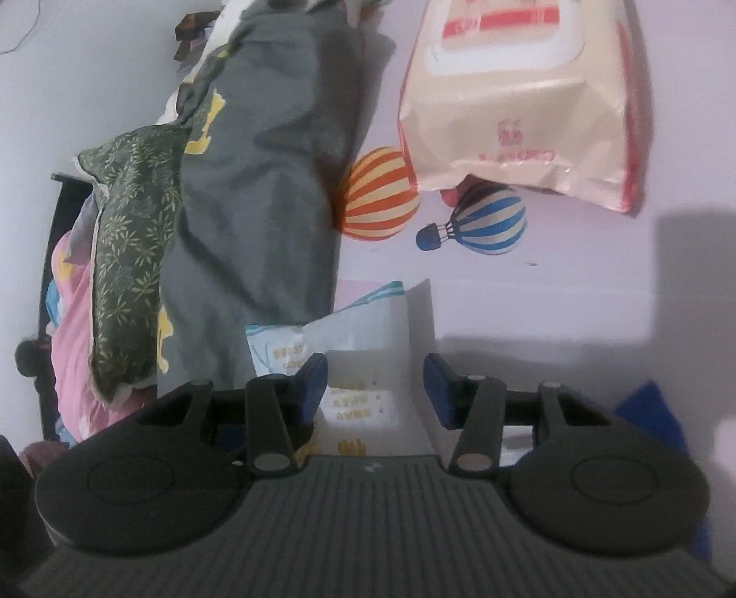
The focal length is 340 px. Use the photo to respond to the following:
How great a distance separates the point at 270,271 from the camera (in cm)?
17.6

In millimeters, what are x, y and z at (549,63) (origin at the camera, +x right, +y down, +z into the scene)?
(61, -79, 91)

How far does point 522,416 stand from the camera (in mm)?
81

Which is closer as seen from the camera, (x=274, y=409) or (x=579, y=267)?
(x=274, y=409)

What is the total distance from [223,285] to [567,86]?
18.9cm

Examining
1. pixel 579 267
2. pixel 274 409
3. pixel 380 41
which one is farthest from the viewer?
pixel 380 41

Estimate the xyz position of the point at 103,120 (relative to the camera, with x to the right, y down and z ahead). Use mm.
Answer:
(-1858, -1146, 1574)

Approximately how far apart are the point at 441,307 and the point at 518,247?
0.153ft

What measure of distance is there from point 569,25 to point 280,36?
0.569ft

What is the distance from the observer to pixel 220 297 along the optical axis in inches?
7.12

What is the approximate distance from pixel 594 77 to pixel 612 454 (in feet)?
0.359

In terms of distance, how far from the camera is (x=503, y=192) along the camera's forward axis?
15.0 cm

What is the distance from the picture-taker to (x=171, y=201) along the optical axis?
0.368m

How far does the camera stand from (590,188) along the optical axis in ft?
0.367

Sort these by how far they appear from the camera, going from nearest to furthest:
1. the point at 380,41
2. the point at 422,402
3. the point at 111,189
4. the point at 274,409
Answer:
the point at 274,409 < the point at 422,402 < the point at 380,41 < the point at 111,189

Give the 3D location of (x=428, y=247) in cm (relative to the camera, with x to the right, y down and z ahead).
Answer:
(2.7, -2.0, 17.1)

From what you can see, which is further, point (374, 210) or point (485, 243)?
point (374, 210)

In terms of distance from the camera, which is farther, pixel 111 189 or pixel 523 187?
pixel 111 189

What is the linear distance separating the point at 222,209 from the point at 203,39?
251.9 cm

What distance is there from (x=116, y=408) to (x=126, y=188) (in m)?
0.284

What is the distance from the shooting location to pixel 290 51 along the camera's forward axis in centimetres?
16.8

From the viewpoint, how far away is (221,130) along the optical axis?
209 mm

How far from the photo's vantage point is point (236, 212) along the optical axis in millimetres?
184
